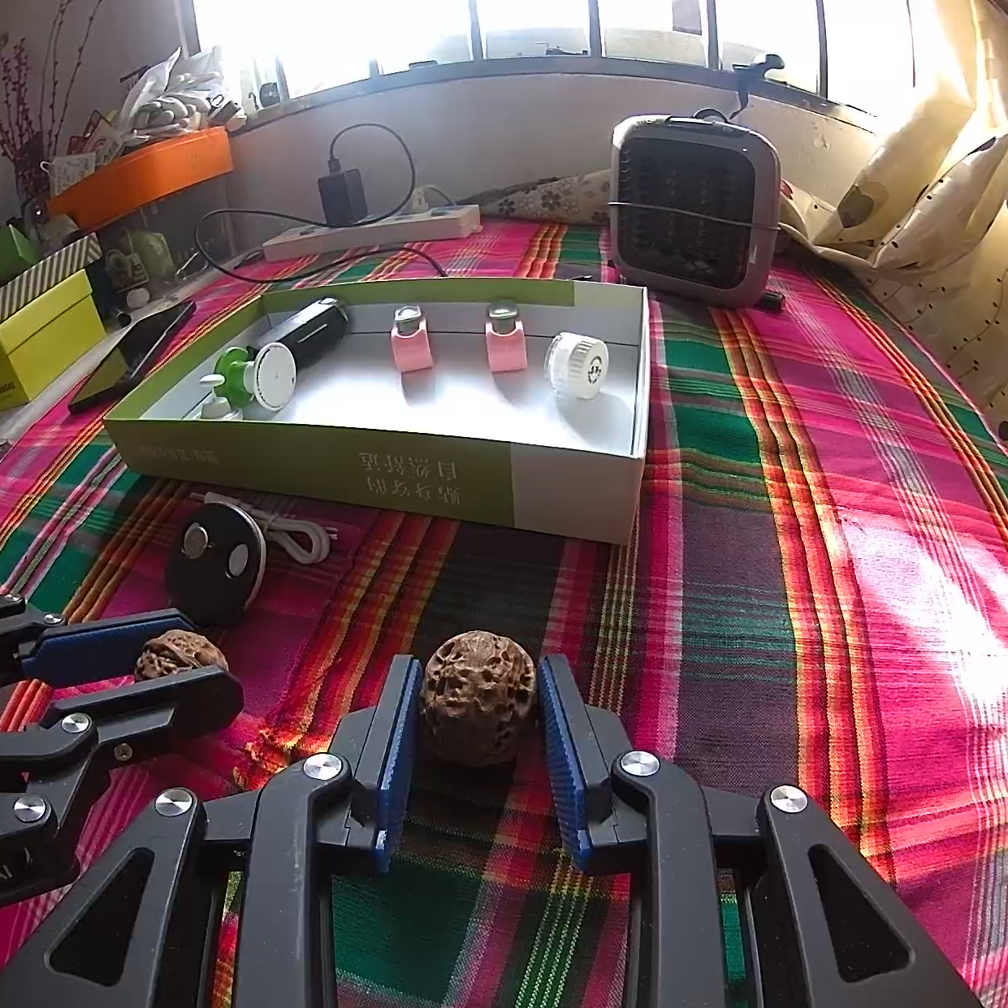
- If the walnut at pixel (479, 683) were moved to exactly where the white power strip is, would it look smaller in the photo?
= yes
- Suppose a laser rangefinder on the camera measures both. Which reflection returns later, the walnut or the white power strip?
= the white power strip
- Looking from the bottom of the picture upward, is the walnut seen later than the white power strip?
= no
